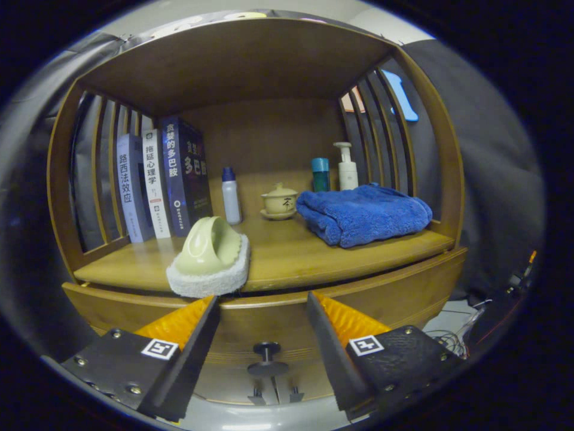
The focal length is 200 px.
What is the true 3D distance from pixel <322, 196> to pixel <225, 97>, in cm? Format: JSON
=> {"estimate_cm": 39.5}
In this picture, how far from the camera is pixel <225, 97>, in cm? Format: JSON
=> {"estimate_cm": 41.1}
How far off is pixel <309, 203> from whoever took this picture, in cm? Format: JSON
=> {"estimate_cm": 31.7}
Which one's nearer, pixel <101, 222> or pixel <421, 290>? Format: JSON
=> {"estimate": "pixel <421, 290>"}
